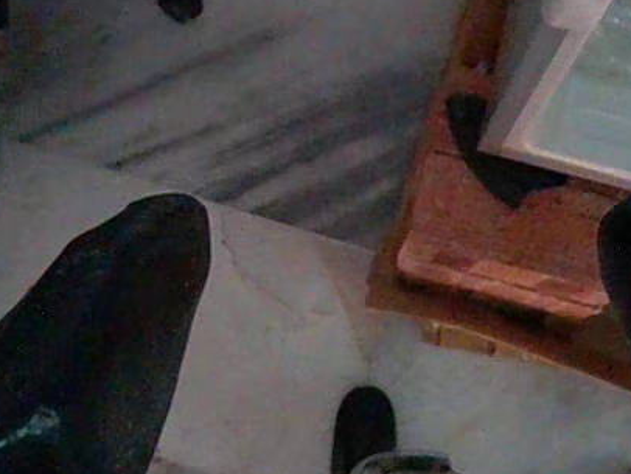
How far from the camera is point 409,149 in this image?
74.1 centimetres

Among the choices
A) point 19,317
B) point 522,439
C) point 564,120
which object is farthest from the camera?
point 522,439

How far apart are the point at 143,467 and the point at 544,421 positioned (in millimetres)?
662

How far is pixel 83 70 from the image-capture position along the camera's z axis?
2.648 ft

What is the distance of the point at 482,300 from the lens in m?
0.640

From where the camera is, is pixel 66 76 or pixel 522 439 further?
pixel 66 76

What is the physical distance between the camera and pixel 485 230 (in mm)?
529

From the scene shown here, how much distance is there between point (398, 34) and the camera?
774 mm

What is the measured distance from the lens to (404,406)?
682 mm

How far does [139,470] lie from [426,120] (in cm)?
70.4

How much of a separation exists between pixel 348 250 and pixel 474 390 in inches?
8.07

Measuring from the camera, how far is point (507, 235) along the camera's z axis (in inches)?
20.75

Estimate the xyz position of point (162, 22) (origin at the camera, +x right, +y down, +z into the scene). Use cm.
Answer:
(-19.5, -27.5, 81.0)

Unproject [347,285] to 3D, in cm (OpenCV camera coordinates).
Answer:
(3.7, 5.4, 71.4)

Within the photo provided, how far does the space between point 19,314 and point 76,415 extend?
0.014 metres

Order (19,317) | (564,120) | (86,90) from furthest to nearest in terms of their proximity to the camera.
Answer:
(86,90)
(564,120)
(19,317)

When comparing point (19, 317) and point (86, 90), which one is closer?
point (19, 317)

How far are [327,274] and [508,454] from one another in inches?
10.72

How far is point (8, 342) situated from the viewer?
0.223 ft

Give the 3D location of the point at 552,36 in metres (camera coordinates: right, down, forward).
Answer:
(0.132, -0.112, 0.335)

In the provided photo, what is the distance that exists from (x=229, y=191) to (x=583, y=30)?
49.8 centimetres

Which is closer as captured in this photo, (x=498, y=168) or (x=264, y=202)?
(x=498, y=168)

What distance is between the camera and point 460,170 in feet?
1.765
